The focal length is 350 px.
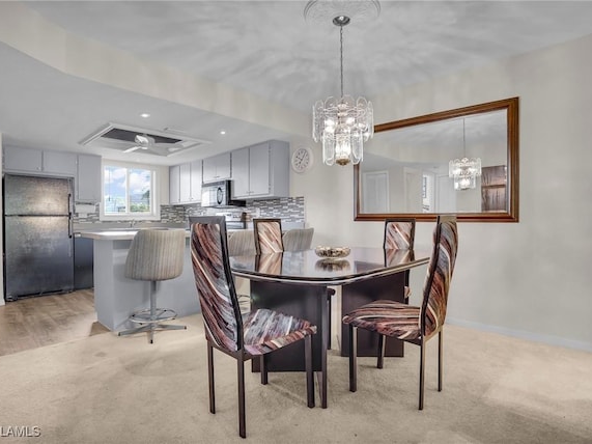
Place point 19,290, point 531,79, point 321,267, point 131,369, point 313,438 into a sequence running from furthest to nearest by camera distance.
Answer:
point 19,290 → point 531,79 → point 131,369 → point 321,267 → point 313,438

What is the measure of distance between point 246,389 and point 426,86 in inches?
122

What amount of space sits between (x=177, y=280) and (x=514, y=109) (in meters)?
3.36

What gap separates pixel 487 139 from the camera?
3.00 meters

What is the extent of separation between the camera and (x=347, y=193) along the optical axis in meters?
4.05

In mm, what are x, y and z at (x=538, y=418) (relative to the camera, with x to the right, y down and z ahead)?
(1168, 945, 1651)

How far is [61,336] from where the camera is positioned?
114 inches

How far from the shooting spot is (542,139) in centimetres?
271

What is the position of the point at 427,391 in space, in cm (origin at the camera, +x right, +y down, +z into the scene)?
(74, 95, 192)

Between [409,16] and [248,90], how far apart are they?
1828 millimetres

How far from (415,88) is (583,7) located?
55.8 inches

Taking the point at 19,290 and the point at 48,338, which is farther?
the point at 19,290

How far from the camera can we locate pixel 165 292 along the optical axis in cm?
330

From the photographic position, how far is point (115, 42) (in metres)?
2.58

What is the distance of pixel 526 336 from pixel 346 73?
8.90ft

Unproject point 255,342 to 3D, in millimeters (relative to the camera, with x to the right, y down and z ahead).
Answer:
(-180, 539, 1546)

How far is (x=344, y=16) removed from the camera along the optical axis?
221cm

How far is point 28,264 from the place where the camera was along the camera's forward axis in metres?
4.47

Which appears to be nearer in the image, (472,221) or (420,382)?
(420,382)

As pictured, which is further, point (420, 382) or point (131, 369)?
point (131, 369)

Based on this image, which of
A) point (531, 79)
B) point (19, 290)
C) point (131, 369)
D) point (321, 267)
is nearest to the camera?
point (321, 267)

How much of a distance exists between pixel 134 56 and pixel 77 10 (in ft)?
2.09

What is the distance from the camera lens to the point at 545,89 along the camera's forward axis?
2691 mm
